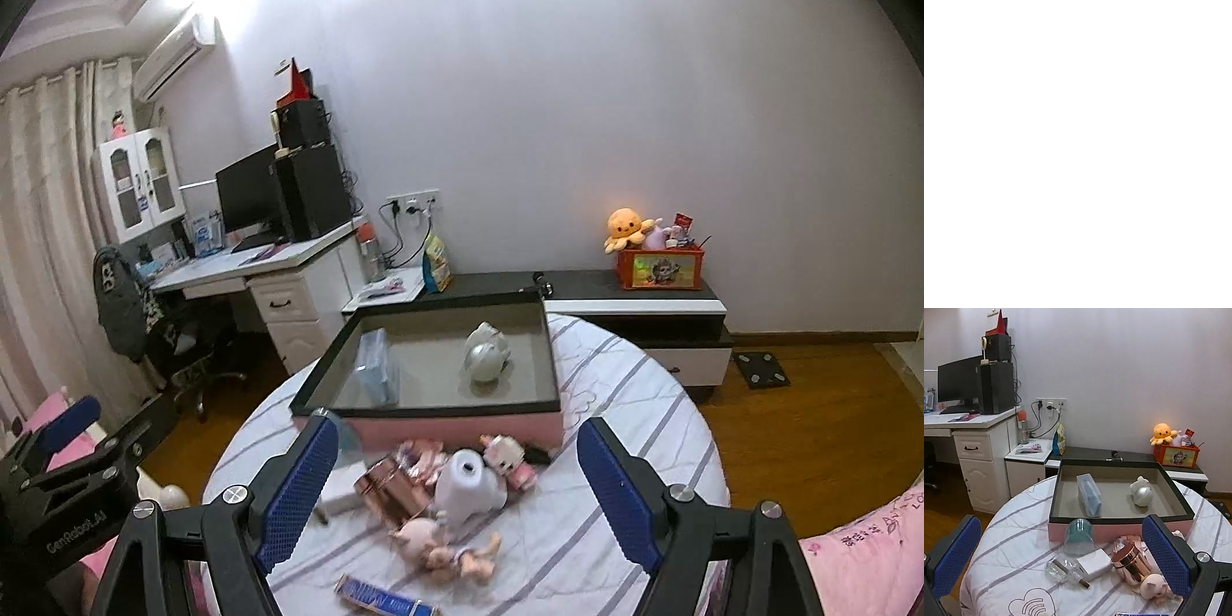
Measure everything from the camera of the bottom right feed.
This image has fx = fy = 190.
Q1. what depth is the rose-gold jar located at <1130, 562> at
(Unit: millimetres) Just the number.
A1. 246

Q2. Looking at this photo, what's the depth of the pink box located at <1115, 531>, in millimetres? Just the number.
A2. 324

Q3. Estimate the camera's range to the round table located at <1007, 555>. (Unit: millimetres) Just the number.
A3. 289

